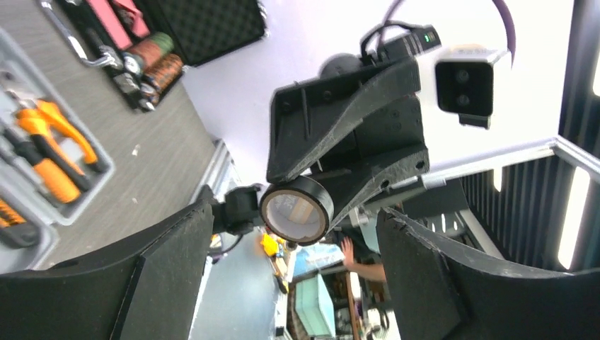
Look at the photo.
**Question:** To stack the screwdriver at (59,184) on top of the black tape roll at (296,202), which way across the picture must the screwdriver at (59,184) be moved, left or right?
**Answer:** Right.

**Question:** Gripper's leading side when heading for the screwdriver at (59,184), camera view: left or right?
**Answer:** Left.

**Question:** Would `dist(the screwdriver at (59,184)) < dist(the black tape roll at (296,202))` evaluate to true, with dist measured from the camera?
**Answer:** No.

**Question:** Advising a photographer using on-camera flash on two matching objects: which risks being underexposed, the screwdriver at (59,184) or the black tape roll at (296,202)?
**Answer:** The screwdriver.

